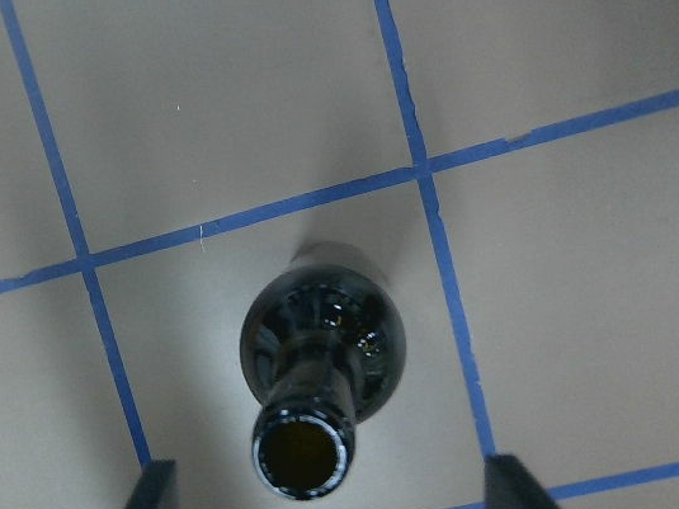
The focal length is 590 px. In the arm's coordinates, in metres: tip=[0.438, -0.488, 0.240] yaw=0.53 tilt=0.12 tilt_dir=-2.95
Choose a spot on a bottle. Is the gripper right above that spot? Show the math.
Bottle: pixel (302, 375)
Spot straight below the gripper: (330, 441)
Offset right in the picture ~ -0.011 m
Offset up in the picture ~ 0.015 m
Picture right, in the arm's axes = (cos(yaw), sin(yaw)) = (cos(0.53), sin(0.53)) = (0.863, 0.506)
Picture up, in the arm's axes = (-sin(yaw), cos(yaw)) = (-0.506, 0.863)
Move = offset right * picture right + offset up * picture up = -0.011 * (0.863, 0.506) + 0.015 * (-0.506, 0.863) = (-0.017, 0.007) m
Goal = tip + move = (0.438, -0.488) + (-0.017, 0.007) = (0.421, -0.481) m
Length of the move = sqrt((-0.017)**2 + 0.007**2) = 0.018 m
Lined up (within 0.02 m)? 0.018 < 0.02, so yes
